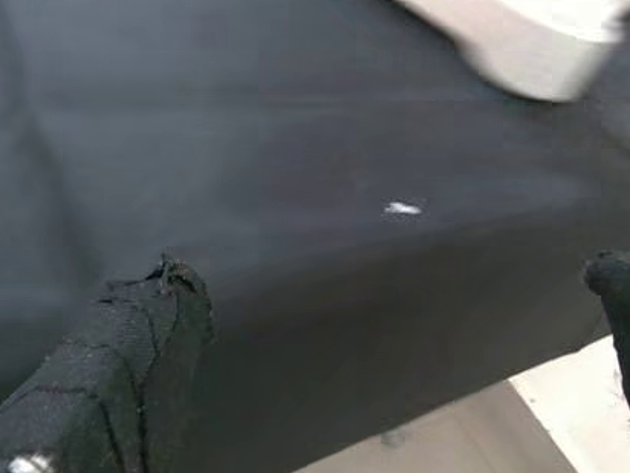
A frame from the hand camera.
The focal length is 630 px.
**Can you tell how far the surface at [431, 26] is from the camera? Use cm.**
31.9 cm from the camera.

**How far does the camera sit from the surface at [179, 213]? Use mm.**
About 187 mm from the camera.

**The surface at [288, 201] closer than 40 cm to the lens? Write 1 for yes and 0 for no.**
1

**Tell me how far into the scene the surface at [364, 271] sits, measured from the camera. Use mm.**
200 mm from the camera.

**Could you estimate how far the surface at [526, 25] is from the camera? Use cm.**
About 27.9 cm from the camera.

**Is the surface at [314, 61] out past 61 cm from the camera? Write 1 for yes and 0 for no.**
0

